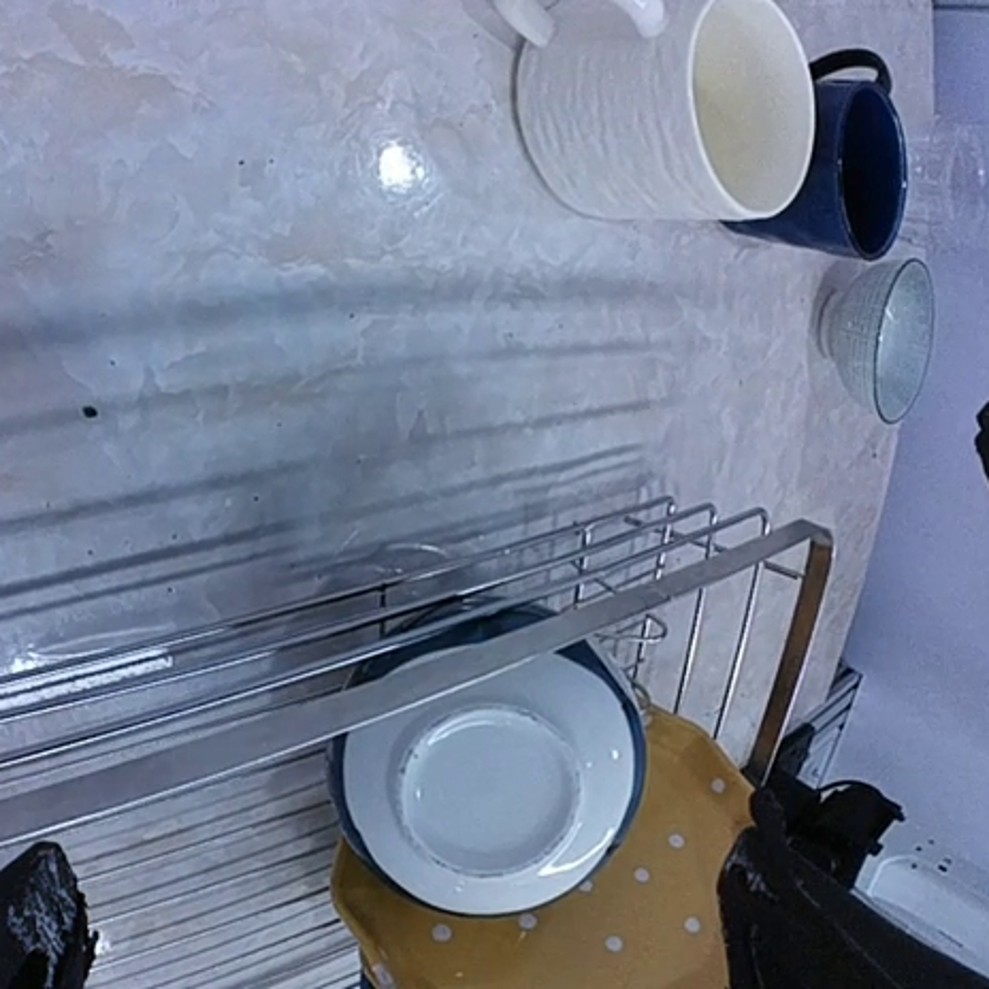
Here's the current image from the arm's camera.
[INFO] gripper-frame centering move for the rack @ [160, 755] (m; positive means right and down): (-0.054, 0.037)
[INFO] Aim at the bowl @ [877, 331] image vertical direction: up
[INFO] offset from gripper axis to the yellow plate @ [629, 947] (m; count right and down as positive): (0.092, 0.172)
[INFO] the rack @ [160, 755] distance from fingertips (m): 0.090
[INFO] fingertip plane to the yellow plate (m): 0.086
